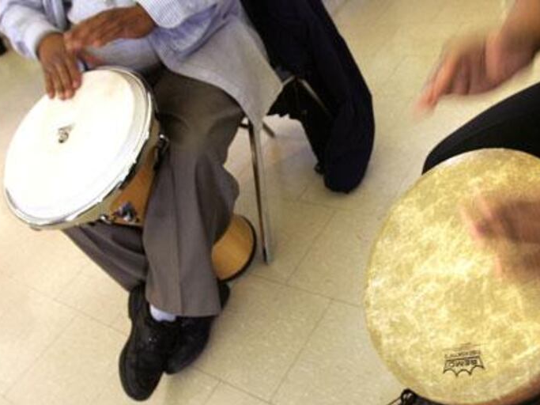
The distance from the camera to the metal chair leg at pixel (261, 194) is 65.2 inches.
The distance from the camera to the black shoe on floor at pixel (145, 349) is 59.9 inches.
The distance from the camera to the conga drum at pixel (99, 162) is 49.3 inches.
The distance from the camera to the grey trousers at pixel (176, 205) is 55.6 inches.
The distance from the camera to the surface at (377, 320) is 41.4 inches.
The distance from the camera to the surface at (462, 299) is 39.2 inches.
